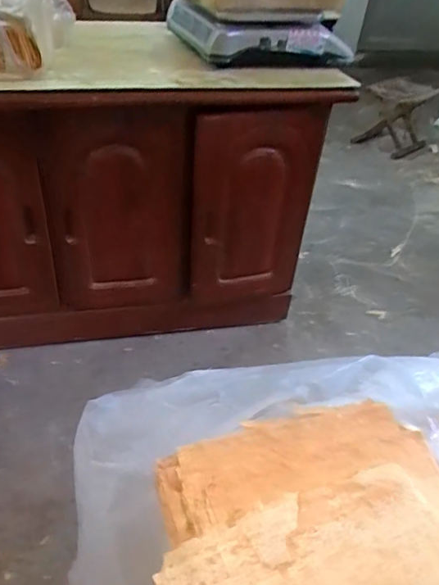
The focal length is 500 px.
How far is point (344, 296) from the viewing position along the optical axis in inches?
63.65

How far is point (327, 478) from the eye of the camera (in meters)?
0.503

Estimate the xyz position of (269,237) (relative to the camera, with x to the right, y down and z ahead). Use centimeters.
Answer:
(12.4, -13.7, 125.8)

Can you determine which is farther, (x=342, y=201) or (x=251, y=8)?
(x=342, y=201)

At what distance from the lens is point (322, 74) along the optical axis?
1.096m

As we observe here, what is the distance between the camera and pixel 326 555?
0.425 m

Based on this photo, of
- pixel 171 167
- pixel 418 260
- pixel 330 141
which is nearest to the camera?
pixel 171 167

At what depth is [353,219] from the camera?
1984 millimetres

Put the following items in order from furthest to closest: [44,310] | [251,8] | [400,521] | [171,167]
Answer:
1. [44,310]
2. [171,167]
3. [251,8]
4. [400,521]

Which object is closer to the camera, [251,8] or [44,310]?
[251,8]

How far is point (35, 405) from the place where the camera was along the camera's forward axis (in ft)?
3.948

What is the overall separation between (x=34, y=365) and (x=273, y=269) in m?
0.685

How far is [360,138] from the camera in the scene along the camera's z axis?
260.7 cm

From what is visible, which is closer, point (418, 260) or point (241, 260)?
point (241, 260)

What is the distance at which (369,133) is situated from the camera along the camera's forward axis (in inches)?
103.05

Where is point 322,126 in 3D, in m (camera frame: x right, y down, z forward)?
(0.222, -0.358, 1.101)

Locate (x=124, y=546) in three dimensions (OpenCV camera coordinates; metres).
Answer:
(-0.109, 0.294, 0.555)

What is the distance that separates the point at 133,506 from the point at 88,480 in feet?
0.213

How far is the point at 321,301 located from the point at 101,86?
0.954m

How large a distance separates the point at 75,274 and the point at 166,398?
0.684m

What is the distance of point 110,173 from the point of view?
3.693ft

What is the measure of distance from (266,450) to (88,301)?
87.3 centimetres

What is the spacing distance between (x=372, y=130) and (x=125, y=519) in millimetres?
2472
